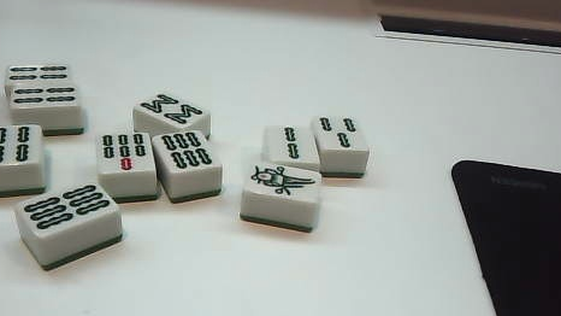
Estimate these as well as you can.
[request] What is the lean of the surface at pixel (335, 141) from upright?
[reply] About 86 degrees.
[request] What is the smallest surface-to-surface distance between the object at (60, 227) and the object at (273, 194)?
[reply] About 7cm.
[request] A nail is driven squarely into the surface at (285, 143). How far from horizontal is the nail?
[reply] About 90 degrees.
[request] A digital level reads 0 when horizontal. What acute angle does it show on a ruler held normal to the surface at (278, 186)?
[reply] About 87 degrees.
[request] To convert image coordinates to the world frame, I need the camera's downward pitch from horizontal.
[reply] About 33 degrees.
